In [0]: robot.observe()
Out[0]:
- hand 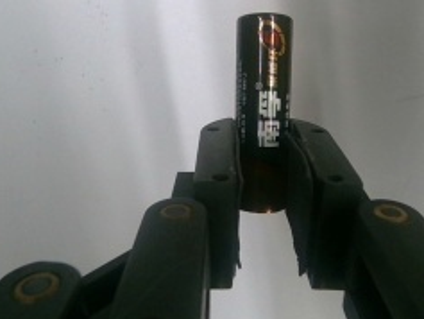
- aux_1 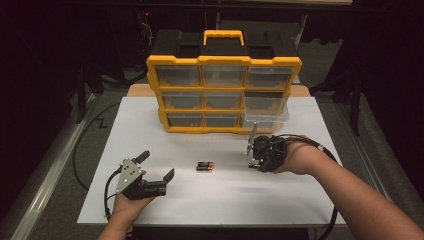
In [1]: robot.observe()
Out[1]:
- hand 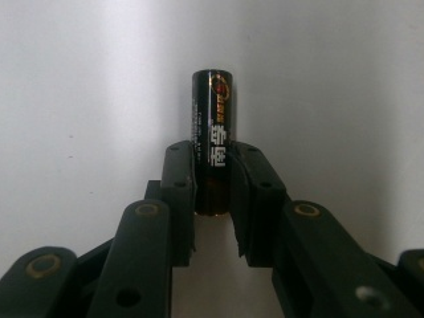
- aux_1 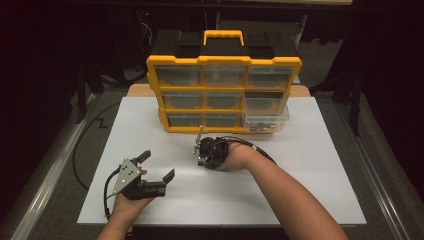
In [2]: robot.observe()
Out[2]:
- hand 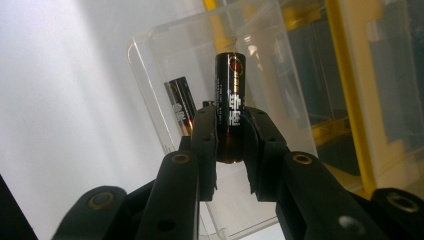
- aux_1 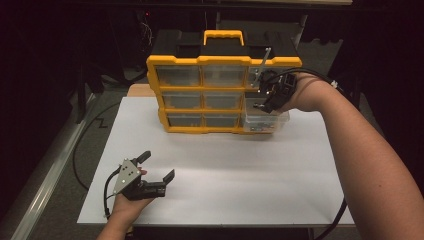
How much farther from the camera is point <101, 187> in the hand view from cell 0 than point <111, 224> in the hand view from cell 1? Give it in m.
0.08 m
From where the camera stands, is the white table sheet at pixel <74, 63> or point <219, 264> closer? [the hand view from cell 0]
point <219, 264>
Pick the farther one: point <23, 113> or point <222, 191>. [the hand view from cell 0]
point <23, 113>
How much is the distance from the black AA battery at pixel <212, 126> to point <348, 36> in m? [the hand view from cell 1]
0.07 m
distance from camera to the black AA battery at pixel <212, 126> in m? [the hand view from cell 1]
0.08 m
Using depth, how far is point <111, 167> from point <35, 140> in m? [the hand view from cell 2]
0.10 m
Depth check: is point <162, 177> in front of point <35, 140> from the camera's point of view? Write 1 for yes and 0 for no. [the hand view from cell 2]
1
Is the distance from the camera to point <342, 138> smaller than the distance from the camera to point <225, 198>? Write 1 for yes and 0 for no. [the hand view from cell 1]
0
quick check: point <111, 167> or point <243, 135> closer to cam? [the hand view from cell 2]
point <243, 135>
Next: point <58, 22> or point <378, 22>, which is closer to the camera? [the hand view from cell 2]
point <378, 22>
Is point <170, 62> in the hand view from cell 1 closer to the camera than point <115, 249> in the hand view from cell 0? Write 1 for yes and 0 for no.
1
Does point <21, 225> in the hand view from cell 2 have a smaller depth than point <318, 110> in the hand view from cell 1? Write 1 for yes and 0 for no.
0
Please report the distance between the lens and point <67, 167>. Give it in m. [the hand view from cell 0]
0.19 m
